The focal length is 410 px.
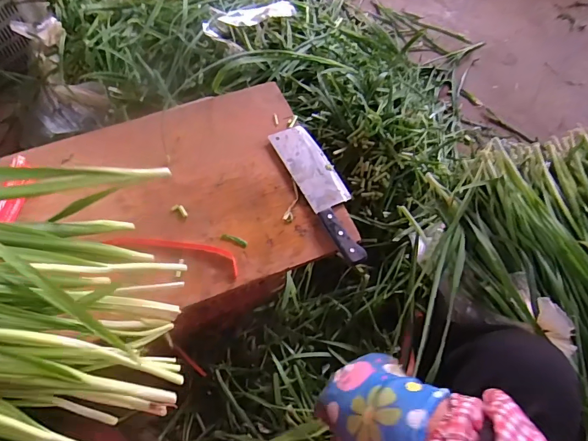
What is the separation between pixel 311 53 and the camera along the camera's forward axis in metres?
0.983

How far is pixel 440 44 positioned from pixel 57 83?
1.188 meters

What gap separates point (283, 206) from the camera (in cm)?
66.3

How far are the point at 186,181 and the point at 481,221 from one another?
0.465 metres

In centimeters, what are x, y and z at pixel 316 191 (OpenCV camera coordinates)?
(3.7, -4.8, 67.1)

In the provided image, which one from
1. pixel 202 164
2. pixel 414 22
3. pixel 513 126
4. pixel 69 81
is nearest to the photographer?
pixel 202 164

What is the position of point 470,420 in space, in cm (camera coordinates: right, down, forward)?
(12.7, 14.4, 29.7)

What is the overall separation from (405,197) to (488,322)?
39.6 centimetres

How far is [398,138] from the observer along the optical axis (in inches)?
34.42

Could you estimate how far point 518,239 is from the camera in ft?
1.866

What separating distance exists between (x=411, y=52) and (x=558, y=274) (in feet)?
3.396

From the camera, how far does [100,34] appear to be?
0.947m

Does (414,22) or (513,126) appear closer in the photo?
(513,126)

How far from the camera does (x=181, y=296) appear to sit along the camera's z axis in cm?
58.0

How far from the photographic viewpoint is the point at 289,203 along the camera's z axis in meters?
0.667

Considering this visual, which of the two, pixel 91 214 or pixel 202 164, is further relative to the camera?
pixel 202 164

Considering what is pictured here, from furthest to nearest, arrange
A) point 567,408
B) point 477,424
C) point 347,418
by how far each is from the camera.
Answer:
1. point 567,408
2. point 347,418
3. point 477,424

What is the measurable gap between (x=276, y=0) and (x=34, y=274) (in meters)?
1.001

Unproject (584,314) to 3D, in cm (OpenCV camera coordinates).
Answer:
(35.0, 11.4, 49.8)

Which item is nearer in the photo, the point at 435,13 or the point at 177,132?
the point at 177,132

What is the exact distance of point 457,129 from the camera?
1171 millimetres

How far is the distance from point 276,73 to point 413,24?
742mm

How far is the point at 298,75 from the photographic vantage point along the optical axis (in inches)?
37.47
